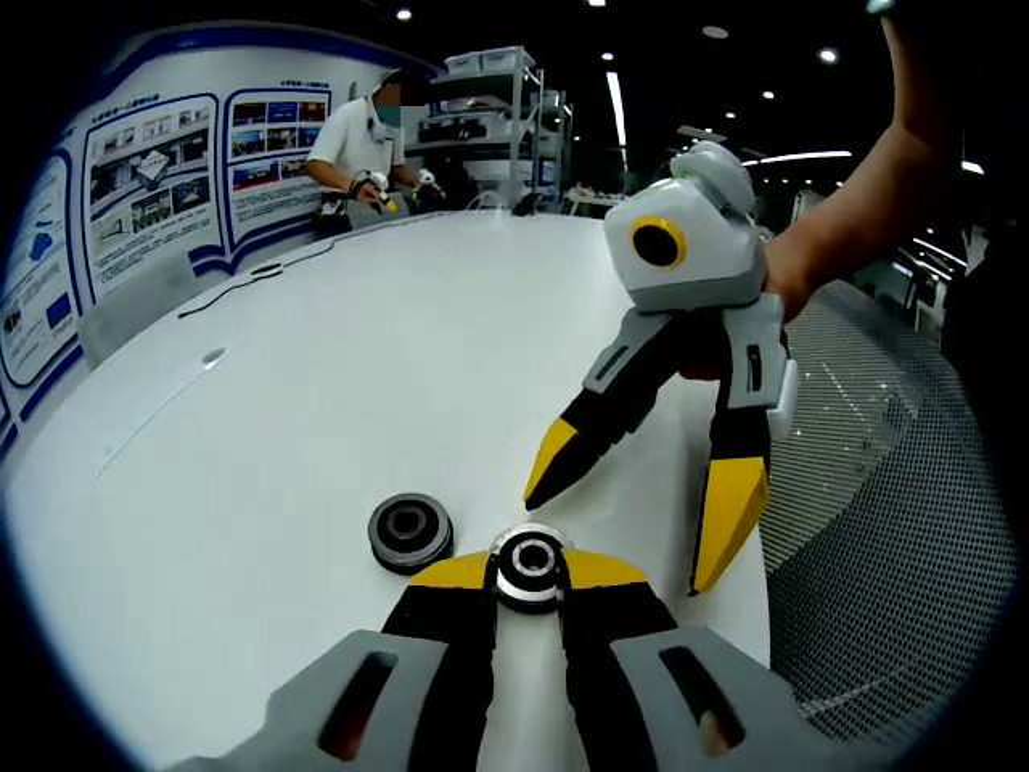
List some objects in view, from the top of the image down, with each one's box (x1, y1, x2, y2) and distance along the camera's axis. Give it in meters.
- white plastic bin: [539, 129, 561, 154], 2.672 m
- white plastic bin: [463, 159, 532, 183], 2.335 m
- gray chair: [347, 193, 410, 230], 1.240 m

